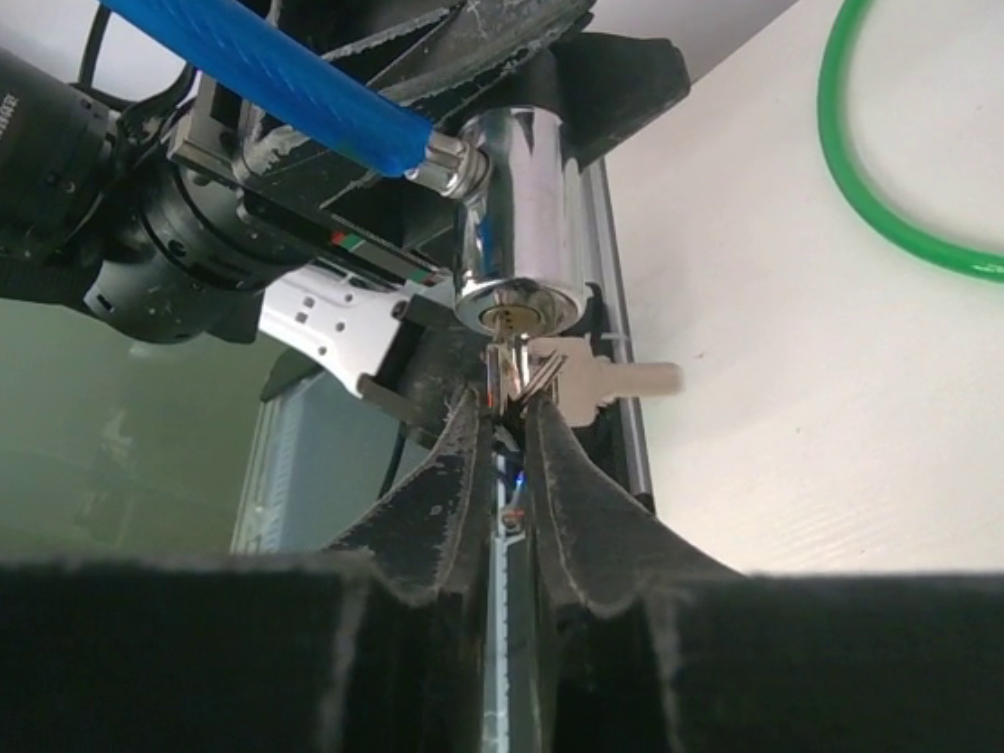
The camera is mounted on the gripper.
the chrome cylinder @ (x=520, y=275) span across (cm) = 2.4
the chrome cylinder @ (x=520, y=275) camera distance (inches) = 5.4
